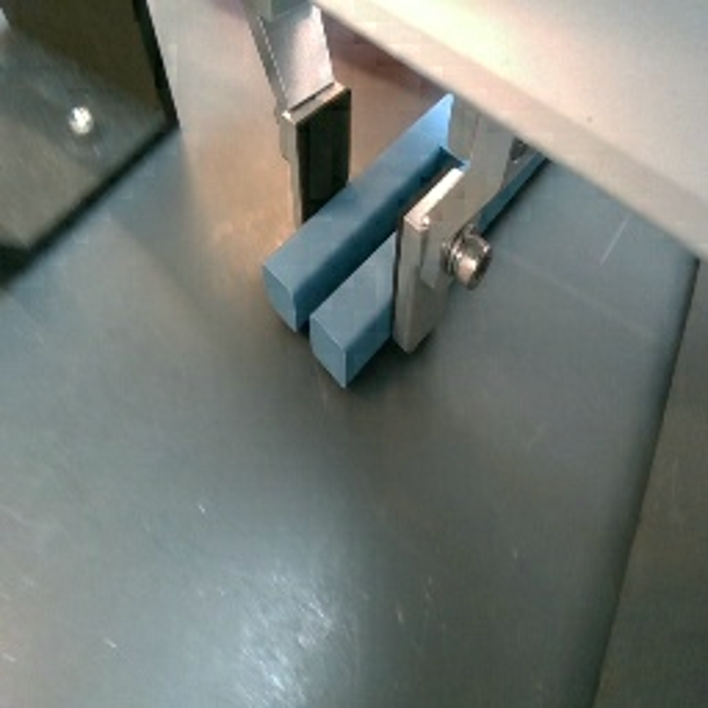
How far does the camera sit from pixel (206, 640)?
It's 10.8 cm away.
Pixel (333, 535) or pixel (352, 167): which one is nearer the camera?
That's pixel (333, 535).
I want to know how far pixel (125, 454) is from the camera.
Somewhere near 13.0 cm.
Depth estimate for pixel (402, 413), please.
About 13.5 cm.
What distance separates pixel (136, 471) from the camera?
Somewhere near 12.8 cm.
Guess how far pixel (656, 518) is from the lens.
Somewhere near 11.0 cm.
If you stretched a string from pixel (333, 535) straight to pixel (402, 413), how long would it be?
About 3.5 cm, straight-line.
